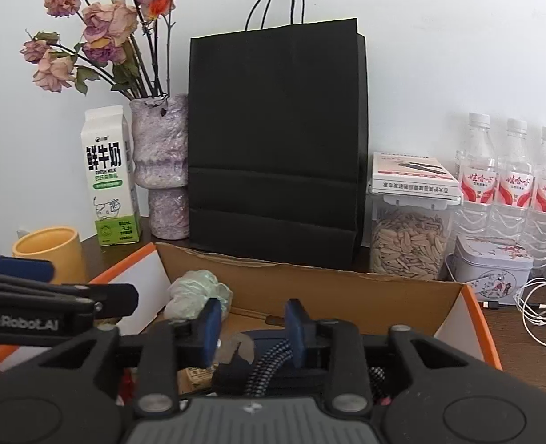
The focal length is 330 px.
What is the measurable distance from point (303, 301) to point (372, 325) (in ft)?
0.239

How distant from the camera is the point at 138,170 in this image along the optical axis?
504 mm

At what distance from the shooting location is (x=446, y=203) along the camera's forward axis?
1.119ft

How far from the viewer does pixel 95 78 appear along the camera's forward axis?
456mm

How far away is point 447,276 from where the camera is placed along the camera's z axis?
393mm

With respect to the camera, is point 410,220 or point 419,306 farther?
point 410,220

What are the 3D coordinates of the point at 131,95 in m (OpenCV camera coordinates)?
(-0.234, -0.213, 0.490)

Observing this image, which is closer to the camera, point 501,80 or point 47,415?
point 47,415

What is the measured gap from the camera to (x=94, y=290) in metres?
0.138

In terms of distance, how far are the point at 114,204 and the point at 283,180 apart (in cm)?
28.2

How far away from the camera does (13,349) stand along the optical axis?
173 millimetres

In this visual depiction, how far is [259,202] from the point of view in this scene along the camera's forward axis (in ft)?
1.497

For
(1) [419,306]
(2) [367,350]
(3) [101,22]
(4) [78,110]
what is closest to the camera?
(2) [367,350]

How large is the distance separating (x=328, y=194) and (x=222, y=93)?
202 millimetres

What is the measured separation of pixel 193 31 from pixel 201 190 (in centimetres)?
30.5

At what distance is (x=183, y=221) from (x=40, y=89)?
0.685 metres

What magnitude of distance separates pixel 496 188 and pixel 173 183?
0.483 metres

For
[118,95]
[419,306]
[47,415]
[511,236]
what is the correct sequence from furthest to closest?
[118,95], [511,236], [419,306], [47,415]

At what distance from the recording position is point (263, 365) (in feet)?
0.489

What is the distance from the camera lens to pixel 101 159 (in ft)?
1.551

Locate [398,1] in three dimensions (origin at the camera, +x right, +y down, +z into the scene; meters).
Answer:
(0.193, -0.331, 0.391)

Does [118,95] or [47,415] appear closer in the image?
[47,415]

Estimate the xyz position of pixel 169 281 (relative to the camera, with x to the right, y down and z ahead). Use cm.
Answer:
(-11.8, 6.8, 36.2)
